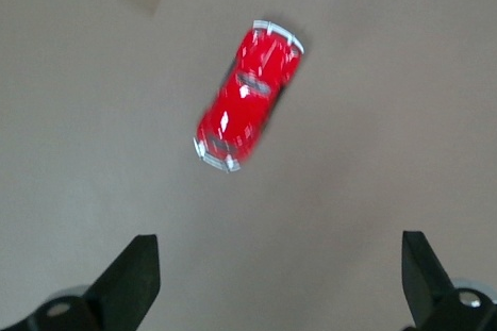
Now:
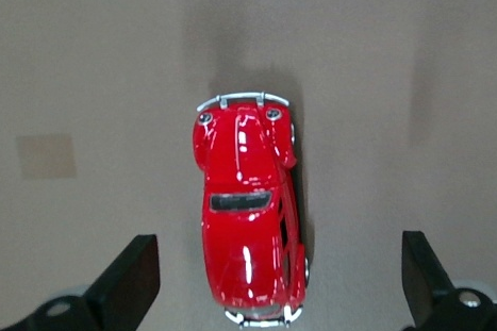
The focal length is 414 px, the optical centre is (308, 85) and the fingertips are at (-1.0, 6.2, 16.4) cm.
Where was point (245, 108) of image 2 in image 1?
[280, 40]
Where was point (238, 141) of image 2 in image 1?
[268, 56]
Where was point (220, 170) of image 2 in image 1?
[251, 65]
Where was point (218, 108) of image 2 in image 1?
[265, 31]
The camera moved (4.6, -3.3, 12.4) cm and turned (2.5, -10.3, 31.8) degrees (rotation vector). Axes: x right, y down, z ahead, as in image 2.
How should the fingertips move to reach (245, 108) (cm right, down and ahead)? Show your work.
Same point in image 1: (280, 40)
Lens distortion: small
With the camera's turn undone = (280, 40) rotated by (-2.5, 10.3, -31.8) degrees = (336, 59)
Disparity in x = 336 − 245 = 91 px
Pixels from centre = 336 − 308 = 28 px
Depth = (focal length × move right − pixels from centre × move ahead) / disparity = (414 × 4.6 − 28 × 12.4) / 91 = (1904.4 − 347.2) / 91 = 1557.2 / 91 = 17.1 cm
Right of the camera = (x − centre x) × depth / focal length = (245 − 308) × 17.1 / 414 = -2.6 cm
Down from the camera = (y − centre y) × depth / focal length = (108 − 85) × 17.1 / 414 = 1.0 cm
From the fingertips = (right, down, depth) − fingertips = (-2.6, 1.0, 17.1) − (-1.0, 6.2, 16.4) = (-1.6, -5.2, 0.7) cm
If I closed now, would that point be between the fingertips? no
